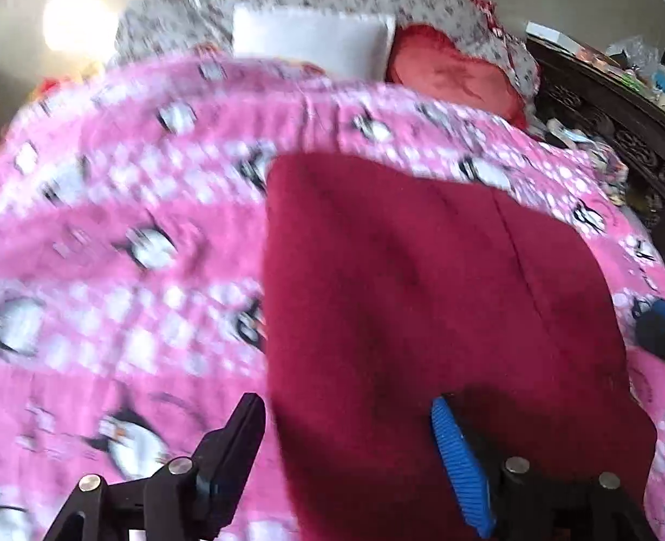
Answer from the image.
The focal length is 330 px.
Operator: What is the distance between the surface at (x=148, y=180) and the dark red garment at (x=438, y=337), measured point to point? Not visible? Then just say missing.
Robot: Roughly 9.8 inches
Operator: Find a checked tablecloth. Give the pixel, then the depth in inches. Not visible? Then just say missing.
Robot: missing
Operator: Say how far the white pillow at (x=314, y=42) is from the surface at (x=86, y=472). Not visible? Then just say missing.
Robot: Roughly 32.8 inches
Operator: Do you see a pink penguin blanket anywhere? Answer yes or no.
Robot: Yes
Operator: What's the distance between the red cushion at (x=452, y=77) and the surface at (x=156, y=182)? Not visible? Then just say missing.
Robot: Roughly 31.2 inches
